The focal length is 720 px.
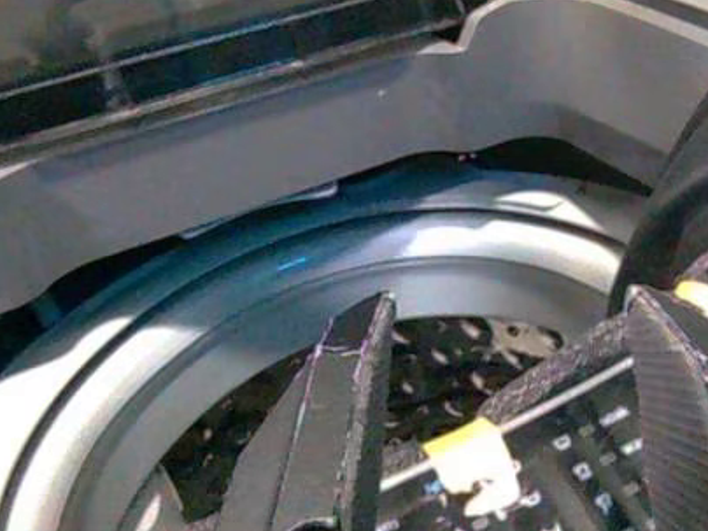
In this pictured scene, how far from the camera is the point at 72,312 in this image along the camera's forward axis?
444mm

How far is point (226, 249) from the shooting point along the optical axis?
1.566 feet

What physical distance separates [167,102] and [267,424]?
1.113ft

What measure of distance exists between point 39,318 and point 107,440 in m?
0.082

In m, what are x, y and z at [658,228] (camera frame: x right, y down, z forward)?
(0.134, -0.016, 0.300)

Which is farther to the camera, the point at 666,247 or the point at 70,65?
the point at 70,65

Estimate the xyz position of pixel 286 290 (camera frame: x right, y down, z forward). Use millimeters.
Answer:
(-45, 16, 497)

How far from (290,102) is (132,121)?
85 mm

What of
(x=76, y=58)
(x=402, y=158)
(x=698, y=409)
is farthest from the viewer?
(x=402, y=158)

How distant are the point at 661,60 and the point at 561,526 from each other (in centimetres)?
26.7

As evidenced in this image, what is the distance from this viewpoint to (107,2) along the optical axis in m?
0.377

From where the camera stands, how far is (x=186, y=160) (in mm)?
400

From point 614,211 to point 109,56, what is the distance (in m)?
0.304

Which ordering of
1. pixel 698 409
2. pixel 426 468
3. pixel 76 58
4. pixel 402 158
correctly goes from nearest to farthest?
pixel 698 409 < pixel 426 468 < pixel 76 58 < pixel 402 158

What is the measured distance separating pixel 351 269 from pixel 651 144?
22.7 centimetres

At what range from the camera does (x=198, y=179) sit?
0.408 meters

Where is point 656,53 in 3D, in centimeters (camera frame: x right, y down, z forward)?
(15.2, -10.7, 33.8)

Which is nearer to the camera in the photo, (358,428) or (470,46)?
(358,428)

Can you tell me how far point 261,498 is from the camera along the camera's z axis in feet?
0.243

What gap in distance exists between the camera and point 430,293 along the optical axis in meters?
0.519

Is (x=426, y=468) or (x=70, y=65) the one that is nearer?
(x=426, y=468)

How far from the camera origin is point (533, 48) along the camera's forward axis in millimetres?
402

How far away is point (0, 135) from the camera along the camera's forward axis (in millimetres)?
373
